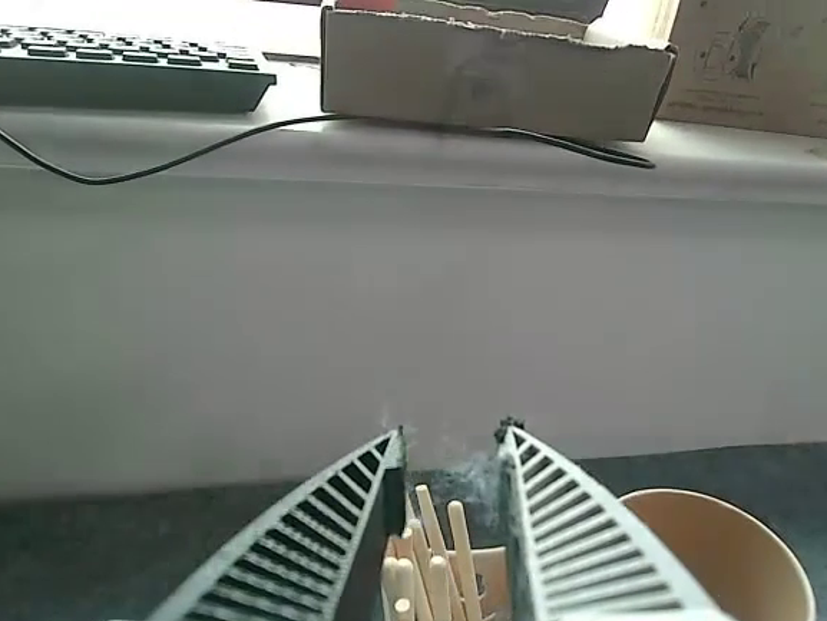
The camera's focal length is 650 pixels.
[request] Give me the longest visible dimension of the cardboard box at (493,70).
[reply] 18.1 centimeters
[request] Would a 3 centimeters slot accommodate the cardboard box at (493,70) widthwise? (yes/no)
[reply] no
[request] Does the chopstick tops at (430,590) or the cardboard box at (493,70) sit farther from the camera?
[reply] the cardboard box
